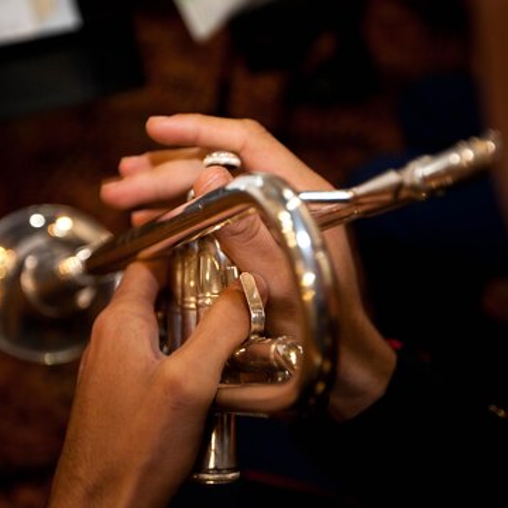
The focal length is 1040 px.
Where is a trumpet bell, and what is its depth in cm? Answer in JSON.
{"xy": [35, 282], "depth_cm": 78.0}
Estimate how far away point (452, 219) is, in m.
0.664
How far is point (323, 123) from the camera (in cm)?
94.6
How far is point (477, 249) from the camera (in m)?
0.666
